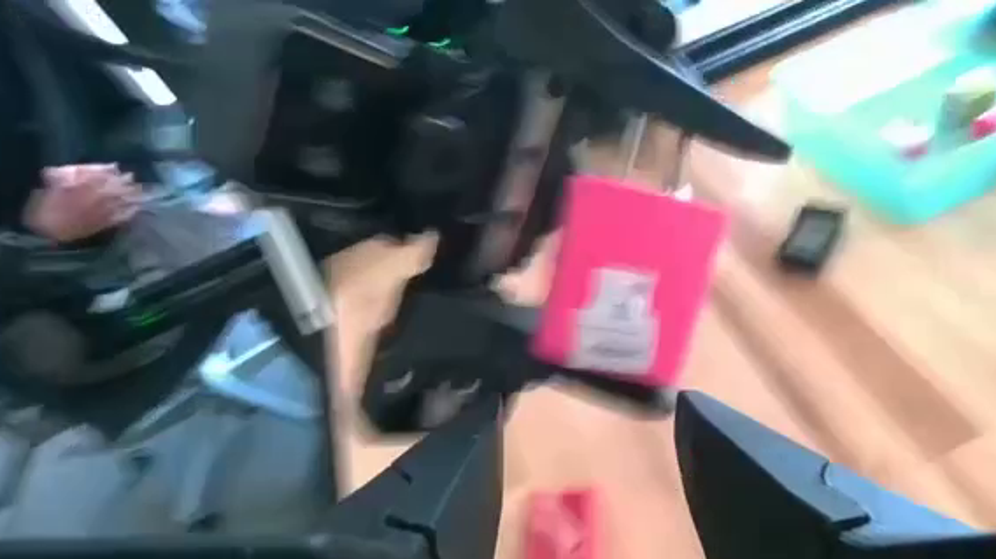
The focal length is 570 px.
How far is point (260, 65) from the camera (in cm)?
13.4
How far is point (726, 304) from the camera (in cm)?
44.1
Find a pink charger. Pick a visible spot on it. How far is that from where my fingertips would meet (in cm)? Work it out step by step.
Where the fingertips would meet: at (601, 413), depth: about 10.9 cm
Pink charger: at (642, 237), depth: about 12.3 cm
Forward = object depth - fingertip depth = 12.3 - 10.9 = 1.4 cm
Right of the fingertips: about 1.0 cm
Down from the fingertips: about -3.6 cm
Straight-line distance = sqrt(forward^2 + right^2 + down^2) = sqrt(1.4^2 + 1.0^2 + (-3.6)^2) = 4.0 cm
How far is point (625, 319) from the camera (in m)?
0.13
